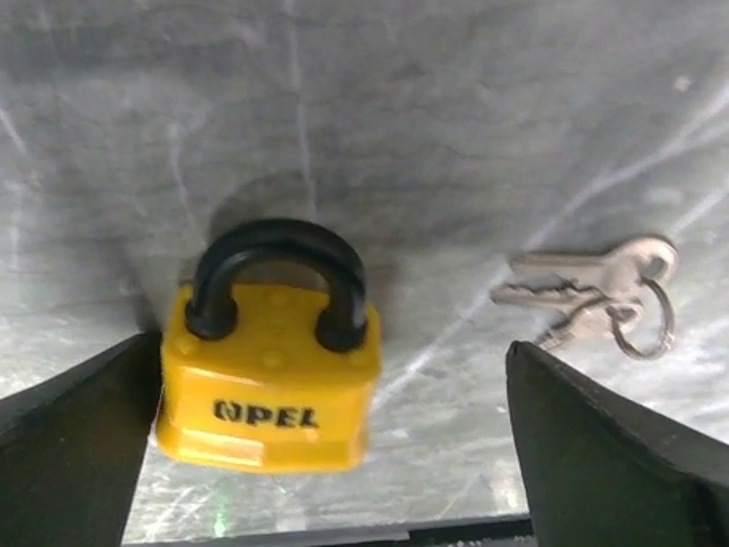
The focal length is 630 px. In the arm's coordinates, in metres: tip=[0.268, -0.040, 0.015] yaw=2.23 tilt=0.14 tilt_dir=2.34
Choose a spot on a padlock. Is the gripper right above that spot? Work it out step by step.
Padlock: at (270, 367)
Going straight down, the gripper lands at: (334, 350)
Offset right in the picture ≈ -0.014 m
Offset up in the picture ≈ 0.018 m (measured parallel to the ground, though from here the point appears below the landing spot)
Picture right, in the arm's axes = (cos(yaw), sin(yaw)) = (cos(2.23), sin(2.23)) = (-0.612, 0.790)
Picture up, in the arm's axes = (-sin(yaw), cos(yaw)) = (-0.790, -0.612)
Move = offset right · picture right + offset up · picture up = -0.014 · (-0.612, 0.790) + 0.018 · (-0.790, -0.612) = (-0.006, -0.022) m
New position = tip + move = (0.268, -0.040) + (-0.006, -0.022) = (0.262, -0.062) m
Distance to move = √((-0.006)² + (-0.022)²) = 0.023 m
Lined up (within 0.02 m)? 0.023 ≥ 0.02, so no
